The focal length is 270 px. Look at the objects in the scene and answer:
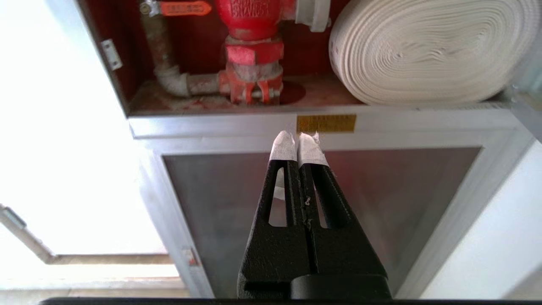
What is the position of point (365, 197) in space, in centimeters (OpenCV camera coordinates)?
(18.7, 8.9, 55.2)

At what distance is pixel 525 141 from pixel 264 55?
0.45 m

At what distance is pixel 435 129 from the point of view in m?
0.44

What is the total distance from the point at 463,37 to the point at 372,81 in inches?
5.39

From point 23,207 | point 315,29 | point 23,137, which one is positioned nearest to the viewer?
point 315,29

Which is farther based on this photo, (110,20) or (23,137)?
(23,137)

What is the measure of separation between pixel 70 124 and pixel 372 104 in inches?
28.58

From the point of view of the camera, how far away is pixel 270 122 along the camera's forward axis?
0.44 meters

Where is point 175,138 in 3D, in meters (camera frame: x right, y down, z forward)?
(-0.161, -0.024, 0.458)

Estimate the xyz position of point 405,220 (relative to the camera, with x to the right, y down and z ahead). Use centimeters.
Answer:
(29.1, 14.8, 60.0)

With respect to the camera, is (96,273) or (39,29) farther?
(96,273)

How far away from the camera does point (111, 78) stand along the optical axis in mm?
397

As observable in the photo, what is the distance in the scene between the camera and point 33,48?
579mm

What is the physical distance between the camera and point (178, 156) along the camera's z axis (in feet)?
1.59

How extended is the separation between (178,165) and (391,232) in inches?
19.17

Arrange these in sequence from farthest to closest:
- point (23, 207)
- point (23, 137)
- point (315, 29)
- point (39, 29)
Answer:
point (23, 207) > point (23, 137) > point (39, 29) > point (315, 29)

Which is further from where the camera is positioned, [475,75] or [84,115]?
[84,115]

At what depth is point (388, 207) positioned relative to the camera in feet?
1.88

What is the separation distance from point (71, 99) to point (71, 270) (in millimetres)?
834

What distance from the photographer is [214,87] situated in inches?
18.96

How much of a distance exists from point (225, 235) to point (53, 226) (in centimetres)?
76.3

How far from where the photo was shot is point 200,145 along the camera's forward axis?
46.7cm

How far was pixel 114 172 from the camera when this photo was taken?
2.645ft
